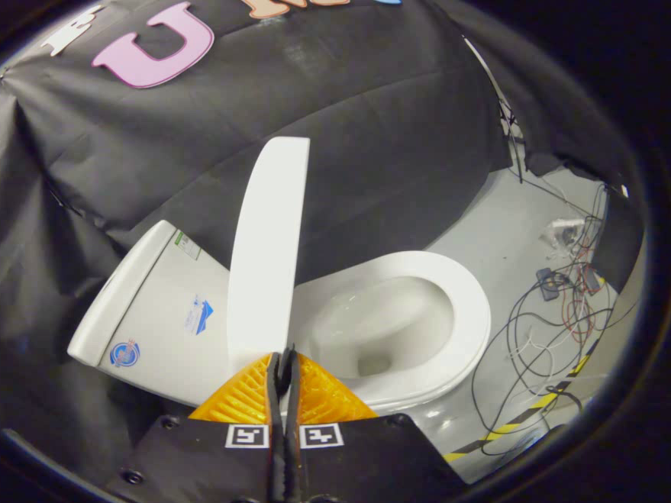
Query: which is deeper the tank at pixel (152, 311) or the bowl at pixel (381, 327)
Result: The bowl is further.
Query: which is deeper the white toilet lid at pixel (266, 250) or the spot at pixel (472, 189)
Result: The spot at pixel (472, 189) is further.
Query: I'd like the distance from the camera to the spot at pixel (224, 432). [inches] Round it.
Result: Roughly 2 in.
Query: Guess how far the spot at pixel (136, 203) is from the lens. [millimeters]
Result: Looks like 502 mm.
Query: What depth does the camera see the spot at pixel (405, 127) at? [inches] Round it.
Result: I'd say 26 in.
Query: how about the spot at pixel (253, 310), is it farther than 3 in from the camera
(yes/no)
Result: yes
